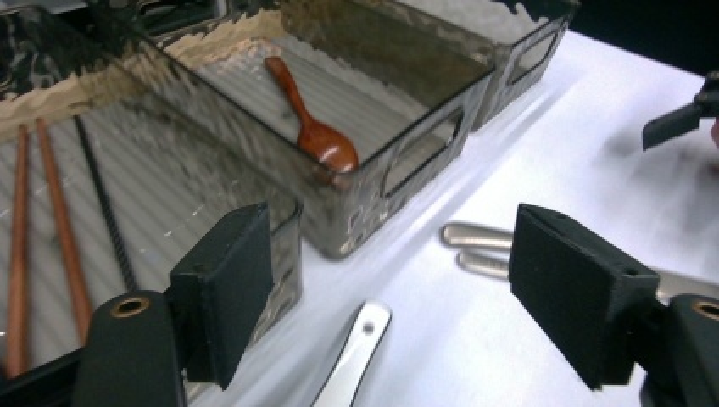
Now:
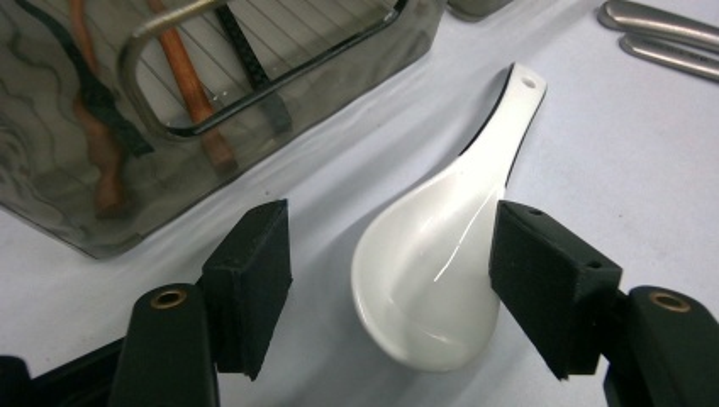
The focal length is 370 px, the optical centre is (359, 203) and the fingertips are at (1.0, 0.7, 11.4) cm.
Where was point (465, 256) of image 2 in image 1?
out of view
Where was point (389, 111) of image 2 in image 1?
[264, 365]
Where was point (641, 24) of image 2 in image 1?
[471, 243]
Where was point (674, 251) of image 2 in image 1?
out of view
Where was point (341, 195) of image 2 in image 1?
out of view
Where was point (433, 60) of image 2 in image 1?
[304, 306]
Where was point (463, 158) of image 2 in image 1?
out of view
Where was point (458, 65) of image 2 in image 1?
[325, 306]
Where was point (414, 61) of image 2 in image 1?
[288, 311]
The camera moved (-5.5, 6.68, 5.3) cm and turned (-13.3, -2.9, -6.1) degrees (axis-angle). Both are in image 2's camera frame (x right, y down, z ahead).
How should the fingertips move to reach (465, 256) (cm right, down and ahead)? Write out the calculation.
In image 1: out of view, so can't triangulate
Estimated depth ≈ 10.9 cm
Right of the camera = (x − centre x) × depth / focal length = (465 − 359) × 10.9 / 370 = 3.1 cm
Down from the camera = (y − centre y) × depth / focal length = (256 − 203) × 10.9 / 370 = 1.6 cm
Offset = (right, down, depth) − fingertips = (3.1, 1.6, 10.9) − (1.0, 0.7, 11.4) = (2.1, 0.9, -0.5) cm
Would the fingertips close on that exact spot? maybe
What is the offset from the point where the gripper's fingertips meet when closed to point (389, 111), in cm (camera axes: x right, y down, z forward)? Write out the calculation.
In image 1: (264, 365)
Lens distortion: small
With the camera's turn undone = (264, 365) rotated by (13.3, 2.9, 6.1) degrees = (278, 260)
Parallax in y = 260 − 111 = 149 px
Pixels from centre = 260 − 203 = 57 px
Depth = (focal length × move down − pixels from centre × move ahead) / parallax = (370 × 6.68 − 57 × 5.3) / 149 = (2471.6 − 302.1) / 149 = 2169.5 / 149 = 14.6 cm
Right of the camera = (x − centre x) × depth / focal length = (389 − 359) × 14.6 / 370 = 1.2 cm
Down from the camera = (y − centre y) × depth / focal length = (111 − 203) × 14.6 / 370 = -3.6 cm
Offset = (right, down, depth) − fingertips = (1.2, -3.6, 14.6) − (1.0, 0.7, 11.4) = (0.2, -4.3, 3.2) cm
Would the fingertips close on that exact spot? no
